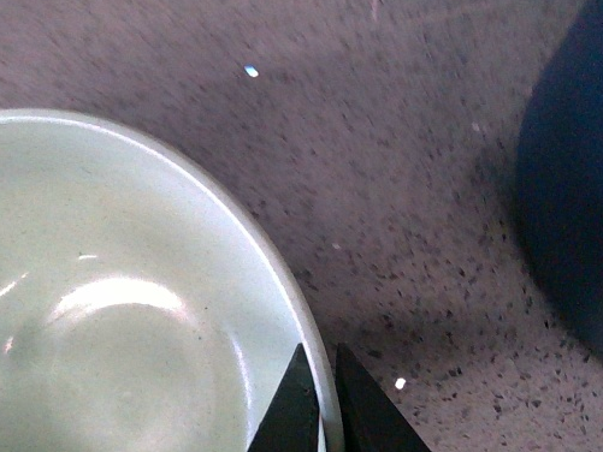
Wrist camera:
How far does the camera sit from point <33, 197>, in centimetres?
Roughly 12.0 cm from the viewpoint.

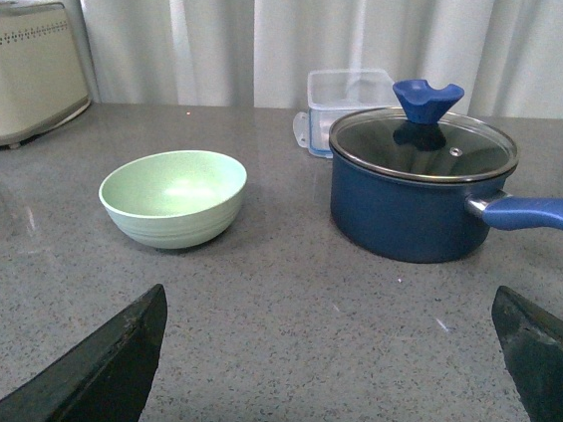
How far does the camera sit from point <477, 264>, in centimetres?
Roughly 33.6 cm from the viewpoint.

